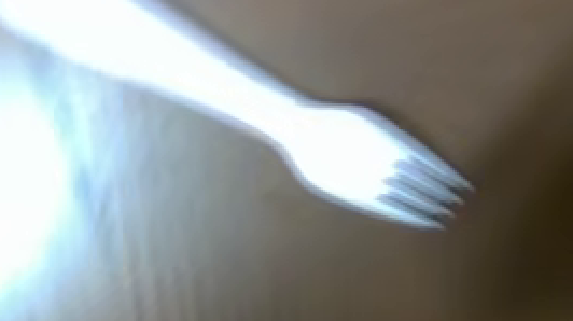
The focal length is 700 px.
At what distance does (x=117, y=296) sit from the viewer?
246mm

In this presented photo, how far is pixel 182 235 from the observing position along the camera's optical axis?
0.791 ft

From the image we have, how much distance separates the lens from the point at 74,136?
0.239m

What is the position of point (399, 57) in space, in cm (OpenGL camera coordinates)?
(3.6, 3.2, -22.8)

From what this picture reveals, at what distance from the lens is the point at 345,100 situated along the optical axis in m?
0.231

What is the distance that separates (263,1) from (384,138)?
5.8 cm

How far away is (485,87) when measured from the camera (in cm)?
22.8

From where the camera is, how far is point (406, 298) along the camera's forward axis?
23.9 centimetres

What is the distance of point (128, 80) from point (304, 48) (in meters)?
0.059

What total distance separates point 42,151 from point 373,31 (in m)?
0.118

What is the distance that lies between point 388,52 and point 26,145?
0.125 meters

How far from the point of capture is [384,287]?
23.9 centimetres

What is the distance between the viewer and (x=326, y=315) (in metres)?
0.242

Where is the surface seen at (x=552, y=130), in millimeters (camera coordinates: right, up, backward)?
(85, 9, -228)

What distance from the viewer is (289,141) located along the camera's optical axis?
234mm

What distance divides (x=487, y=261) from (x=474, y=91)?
0.057m

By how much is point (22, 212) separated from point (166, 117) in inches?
2.47

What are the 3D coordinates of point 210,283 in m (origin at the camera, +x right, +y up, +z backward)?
(-0.027, -0.043, -0.243)
